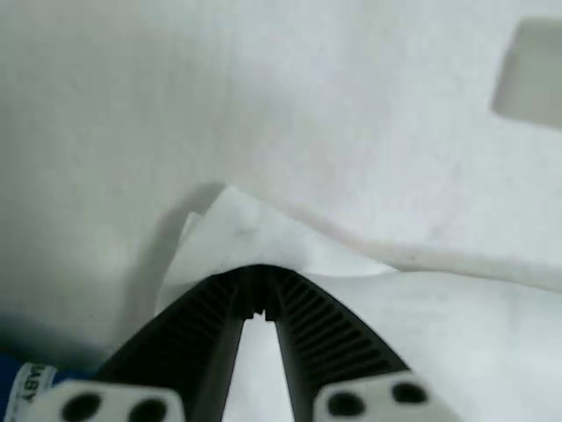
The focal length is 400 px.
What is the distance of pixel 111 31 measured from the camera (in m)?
0.103

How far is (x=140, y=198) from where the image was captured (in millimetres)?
121

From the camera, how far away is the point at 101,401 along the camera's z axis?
73 millimetres

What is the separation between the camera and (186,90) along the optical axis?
0.358 ft

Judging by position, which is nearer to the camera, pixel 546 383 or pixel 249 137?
pixel 249 137

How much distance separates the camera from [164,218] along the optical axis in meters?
0.123

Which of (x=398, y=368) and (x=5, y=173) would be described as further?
(x=5, y=173)

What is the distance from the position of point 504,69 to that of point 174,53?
89 millimetres

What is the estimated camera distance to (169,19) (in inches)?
4.03

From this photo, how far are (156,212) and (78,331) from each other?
0.055 meters

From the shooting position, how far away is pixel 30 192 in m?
0.119

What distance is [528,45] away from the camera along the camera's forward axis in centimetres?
10.6

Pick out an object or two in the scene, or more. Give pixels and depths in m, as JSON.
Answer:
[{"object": "white shirt", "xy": [250, 235], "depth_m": 0.122}, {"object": "blue strip", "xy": [7, 380], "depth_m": 0.118}]

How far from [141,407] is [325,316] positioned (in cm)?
4.9

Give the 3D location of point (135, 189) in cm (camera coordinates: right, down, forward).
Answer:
(-4.4, -0.7, 11.9)

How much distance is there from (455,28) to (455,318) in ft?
0.315

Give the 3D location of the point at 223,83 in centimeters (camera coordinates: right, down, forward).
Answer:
(-1.6, -3.5, 10.8)
